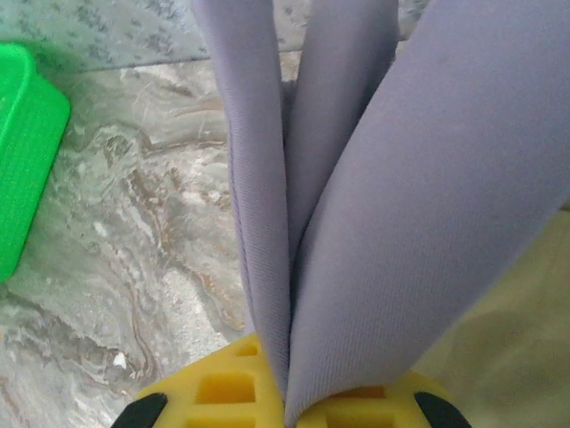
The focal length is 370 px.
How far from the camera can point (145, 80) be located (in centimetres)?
55.0

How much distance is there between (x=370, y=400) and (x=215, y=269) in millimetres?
389

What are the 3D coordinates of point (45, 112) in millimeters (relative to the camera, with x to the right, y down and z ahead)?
(-353, -150, 543)

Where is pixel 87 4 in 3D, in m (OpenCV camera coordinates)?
(-0.238, -0.253, 0.443)

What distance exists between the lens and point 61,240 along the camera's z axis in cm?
54.5

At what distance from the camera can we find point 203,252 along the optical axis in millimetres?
449

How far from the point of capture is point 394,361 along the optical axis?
0.06m

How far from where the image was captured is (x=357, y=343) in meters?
0.06

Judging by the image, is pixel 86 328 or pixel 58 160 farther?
pixel 58 160

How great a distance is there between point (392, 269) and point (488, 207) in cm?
1.8

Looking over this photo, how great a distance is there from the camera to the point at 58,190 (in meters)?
0.57

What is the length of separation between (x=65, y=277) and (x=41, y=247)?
0.07 meters

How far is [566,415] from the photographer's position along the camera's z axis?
242mm

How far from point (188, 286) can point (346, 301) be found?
409 millimetres

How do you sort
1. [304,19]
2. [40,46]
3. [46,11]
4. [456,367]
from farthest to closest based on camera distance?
[40,46] → [46,11] → [304,19] → [456,367]

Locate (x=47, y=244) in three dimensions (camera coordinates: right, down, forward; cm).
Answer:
(-35.5, 4.6, 55.4)

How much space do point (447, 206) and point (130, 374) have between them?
1.590ft

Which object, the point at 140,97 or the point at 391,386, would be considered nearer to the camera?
the point at 391,386

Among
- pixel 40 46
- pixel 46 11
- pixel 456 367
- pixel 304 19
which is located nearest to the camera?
pixel 456 367

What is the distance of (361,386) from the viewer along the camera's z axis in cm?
6.5

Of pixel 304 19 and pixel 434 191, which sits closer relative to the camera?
pixel 434 191

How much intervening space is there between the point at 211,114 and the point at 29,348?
416mm

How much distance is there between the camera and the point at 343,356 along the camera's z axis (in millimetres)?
62
